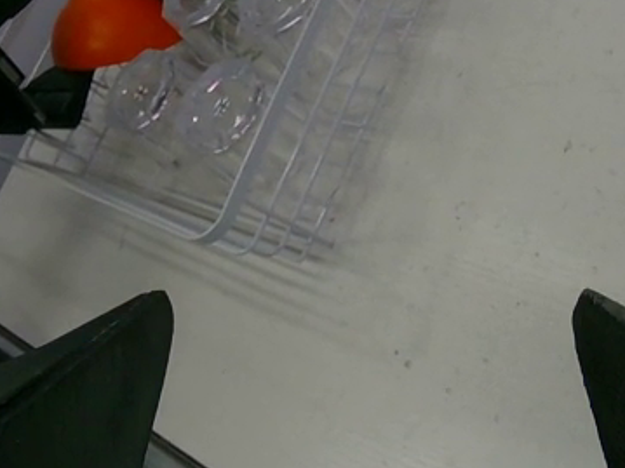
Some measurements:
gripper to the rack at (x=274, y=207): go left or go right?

Left.

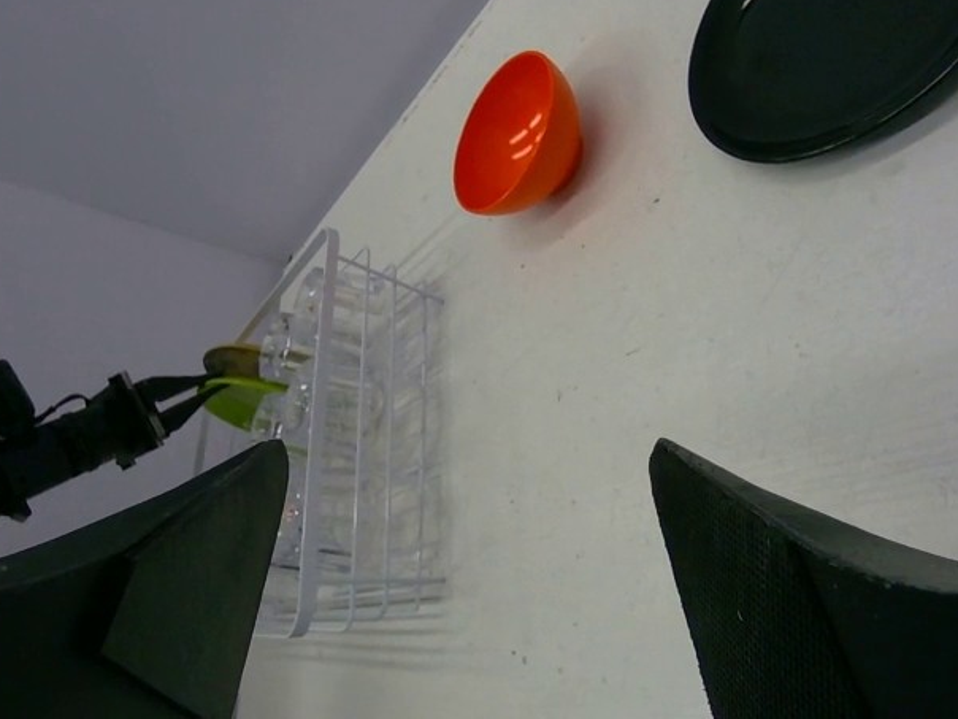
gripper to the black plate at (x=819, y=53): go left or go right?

Right.

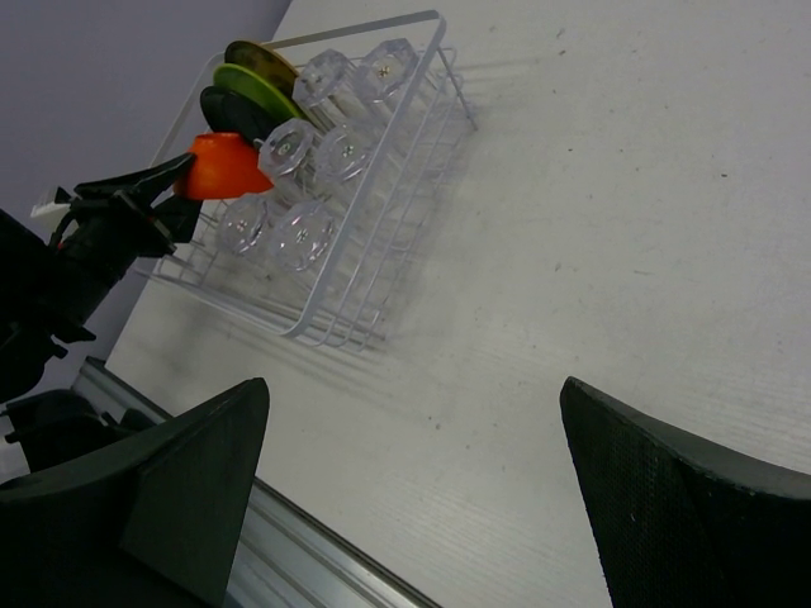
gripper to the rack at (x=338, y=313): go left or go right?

Left.

